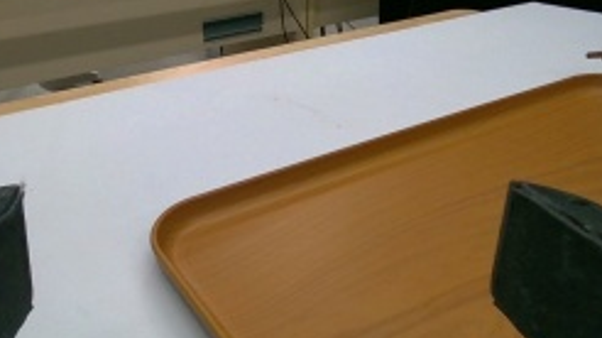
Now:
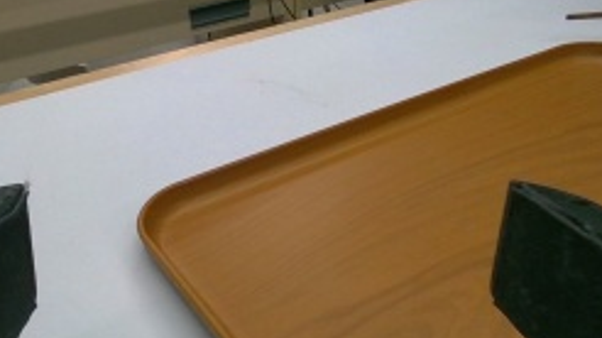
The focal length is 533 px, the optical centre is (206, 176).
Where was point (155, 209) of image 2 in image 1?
[168, 223]
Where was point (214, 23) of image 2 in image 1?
[225, 37]
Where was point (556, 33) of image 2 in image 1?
[572, 63]
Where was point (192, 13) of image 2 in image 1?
[204, 26]
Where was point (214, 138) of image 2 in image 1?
[227, 154]
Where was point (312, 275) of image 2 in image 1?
[323, 296]
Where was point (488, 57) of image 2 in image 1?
[502, 84]
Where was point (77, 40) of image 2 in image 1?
[90, 48]
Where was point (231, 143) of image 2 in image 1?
[244, 159]
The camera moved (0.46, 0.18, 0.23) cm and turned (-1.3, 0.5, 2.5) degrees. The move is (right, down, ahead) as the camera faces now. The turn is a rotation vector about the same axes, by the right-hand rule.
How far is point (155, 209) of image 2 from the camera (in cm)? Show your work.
In image 1: (168, 223)
Lens distortion: small
Without the rotation = (168, 223) rotated by (1.3, -0.5, -2.5) degrees = (165, 213)
Disparity in x = 165 - 155 = 10 px
Pixels from centre = 165 - 206 = -41 px
Depth = (focal length * move right - pixels from centre * move ahead) / disparity = (533 * 0.46 - (-41) * 0.23) / 10 = (245.18 - (-9.43)) / 10 = 254.61 / 10 = 25.5 cm
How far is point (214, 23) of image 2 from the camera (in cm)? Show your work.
In image 1: (225, 37)
Lens distortion: small
Without the rotation = (225, 37) rotated by (1.3, -0.5, -2.5) degrees = (214, 23)
Disparity in x = 214 - 214 = 0 px, too small to triangulate
Depth by eye ~ 159.9 cm
